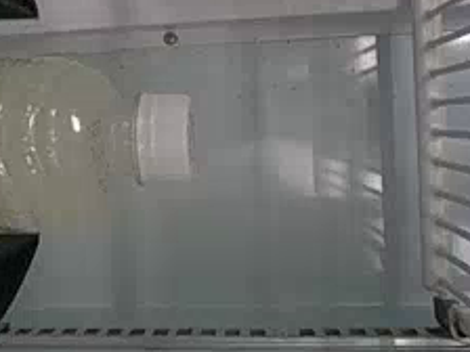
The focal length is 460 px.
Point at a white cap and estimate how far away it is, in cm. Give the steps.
Location: (164, 135)
Edges: (163, 95), (163, 177)
Span in the image = 177 - 95 = 82 px
True span ≈ 2.7 cm
Distance = focal length * true span / span in the image = 460 * 2.7 / 82 = 15.1 cm
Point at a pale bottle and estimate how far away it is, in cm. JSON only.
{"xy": [47, 143], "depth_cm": 14.2}
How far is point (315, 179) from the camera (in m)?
0.302
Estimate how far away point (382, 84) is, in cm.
29.8
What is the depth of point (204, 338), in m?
0.256
